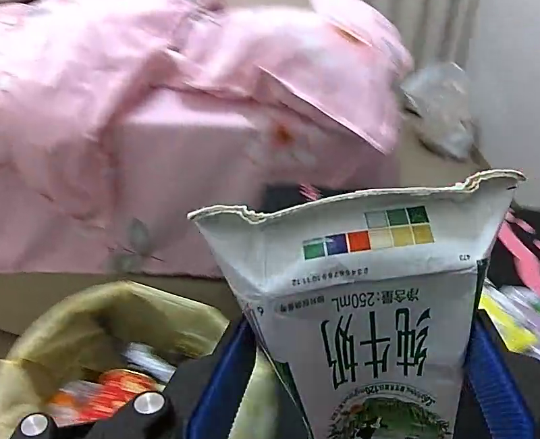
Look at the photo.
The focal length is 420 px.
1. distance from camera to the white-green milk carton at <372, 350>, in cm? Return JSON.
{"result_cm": 10.4}
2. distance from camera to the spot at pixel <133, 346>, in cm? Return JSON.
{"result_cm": 35.3}
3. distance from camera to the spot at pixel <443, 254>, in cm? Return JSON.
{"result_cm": 9.4}
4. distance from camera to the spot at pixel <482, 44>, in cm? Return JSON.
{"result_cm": 178.7}
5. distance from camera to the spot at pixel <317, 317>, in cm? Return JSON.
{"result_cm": 10.2}
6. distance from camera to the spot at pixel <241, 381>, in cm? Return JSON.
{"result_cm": 10.4}
